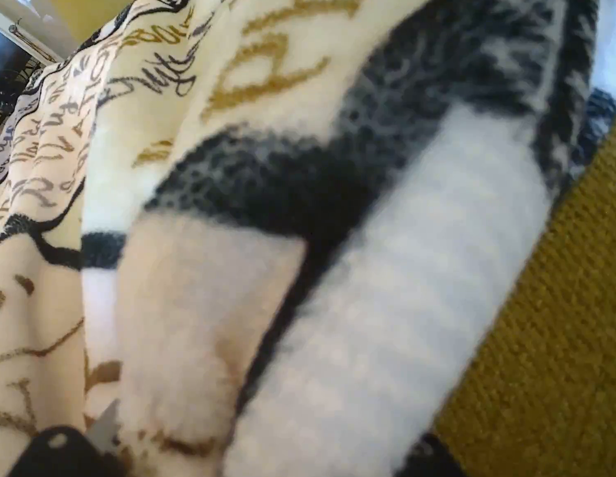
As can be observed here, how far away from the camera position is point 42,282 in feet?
0.550

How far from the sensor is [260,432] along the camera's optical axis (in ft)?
0.194

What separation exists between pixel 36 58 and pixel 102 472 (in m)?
4.125

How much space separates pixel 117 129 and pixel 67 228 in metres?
0.090

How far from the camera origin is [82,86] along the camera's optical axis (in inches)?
14.21

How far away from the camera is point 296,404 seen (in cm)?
6.2

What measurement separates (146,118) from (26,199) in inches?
5.11

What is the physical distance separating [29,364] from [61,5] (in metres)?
0.866

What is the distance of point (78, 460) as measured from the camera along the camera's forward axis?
0.193 feet

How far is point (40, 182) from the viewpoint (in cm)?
24.7

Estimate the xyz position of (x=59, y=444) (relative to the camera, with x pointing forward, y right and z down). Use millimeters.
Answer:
(62, -44, 38)

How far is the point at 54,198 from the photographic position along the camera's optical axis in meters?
0.232

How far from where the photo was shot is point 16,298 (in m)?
0.148

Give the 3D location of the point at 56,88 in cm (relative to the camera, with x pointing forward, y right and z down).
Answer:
(41.4, -28.7, -17.9)

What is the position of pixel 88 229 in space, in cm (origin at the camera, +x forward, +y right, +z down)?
(12.1, -7.1, -0.4)

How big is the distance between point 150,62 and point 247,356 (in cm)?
20.2

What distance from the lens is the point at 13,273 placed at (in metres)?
0.160
